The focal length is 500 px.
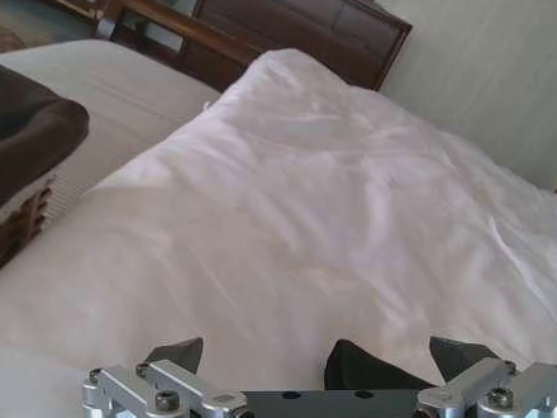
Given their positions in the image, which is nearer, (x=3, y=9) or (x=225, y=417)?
(x=225, y=417)

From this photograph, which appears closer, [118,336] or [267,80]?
[118,336]

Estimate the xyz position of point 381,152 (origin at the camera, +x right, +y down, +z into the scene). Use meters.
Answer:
(0.177, -0.096, 0.862)

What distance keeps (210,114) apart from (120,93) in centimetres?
51.6

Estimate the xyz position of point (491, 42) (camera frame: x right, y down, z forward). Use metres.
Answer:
(1.364, -1.064, 3.205)

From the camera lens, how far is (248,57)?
59.39 inches

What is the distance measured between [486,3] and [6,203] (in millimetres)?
3440

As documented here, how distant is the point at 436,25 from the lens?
10.517ft

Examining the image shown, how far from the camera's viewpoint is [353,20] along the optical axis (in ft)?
9.172

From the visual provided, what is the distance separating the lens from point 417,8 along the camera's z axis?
125.20 inches

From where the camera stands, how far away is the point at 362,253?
1.557ft

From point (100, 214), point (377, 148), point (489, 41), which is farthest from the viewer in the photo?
point (489, 41)

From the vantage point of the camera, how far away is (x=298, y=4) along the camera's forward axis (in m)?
2.778

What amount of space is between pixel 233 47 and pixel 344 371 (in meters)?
1.358

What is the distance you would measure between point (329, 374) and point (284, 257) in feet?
0.364

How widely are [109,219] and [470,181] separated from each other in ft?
2.713

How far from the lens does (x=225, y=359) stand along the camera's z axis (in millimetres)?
241

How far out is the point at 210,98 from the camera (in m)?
1.404

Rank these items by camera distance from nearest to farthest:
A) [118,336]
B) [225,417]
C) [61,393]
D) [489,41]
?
[225,417]
[61,393]
[118,336]
[489,41]

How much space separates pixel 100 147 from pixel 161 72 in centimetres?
62.1

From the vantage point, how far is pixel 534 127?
3.359 metres

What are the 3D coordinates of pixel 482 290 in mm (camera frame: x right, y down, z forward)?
(221, 88, 530)
